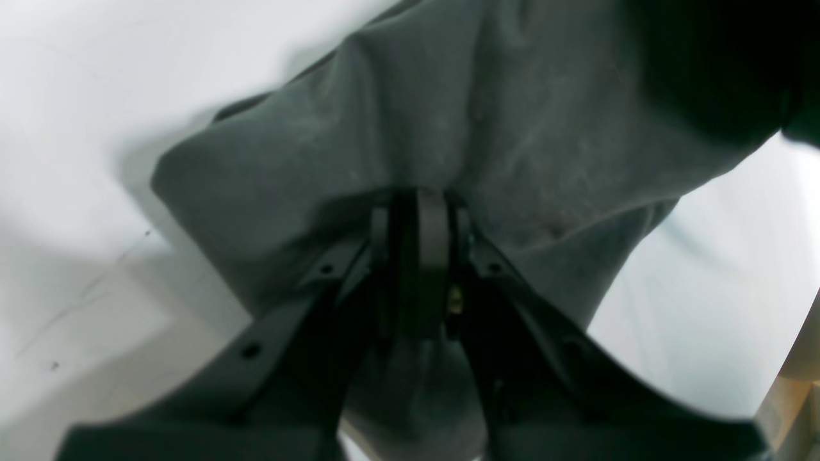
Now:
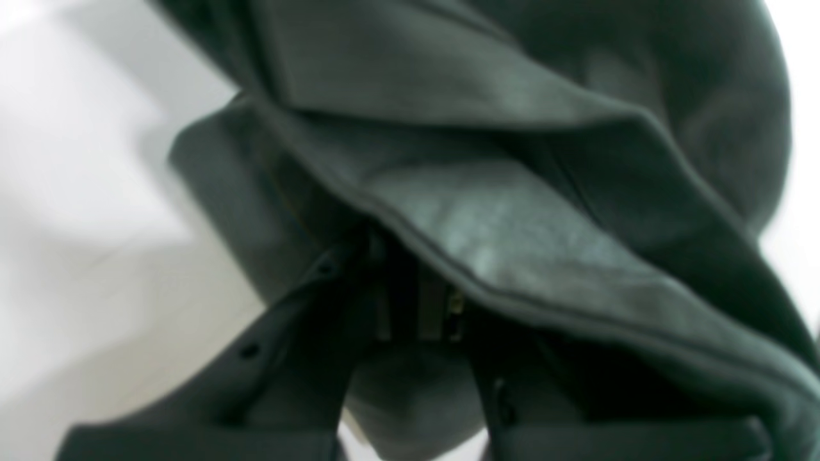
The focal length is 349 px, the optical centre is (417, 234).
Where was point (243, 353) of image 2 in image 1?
on the gripper
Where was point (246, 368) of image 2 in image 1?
on the gripper
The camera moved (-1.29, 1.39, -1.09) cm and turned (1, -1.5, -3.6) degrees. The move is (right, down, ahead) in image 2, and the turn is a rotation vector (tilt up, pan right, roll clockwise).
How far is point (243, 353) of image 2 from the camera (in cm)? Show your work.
In image 1: it moves with the camera, so can't triangulate
Estimated depth ≈ 6.1 cm
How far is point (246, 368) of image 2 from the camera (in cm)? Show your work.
In image 1: it moves with the camera, so can't triangulate
Estimated depth ≈ 5.7 cm
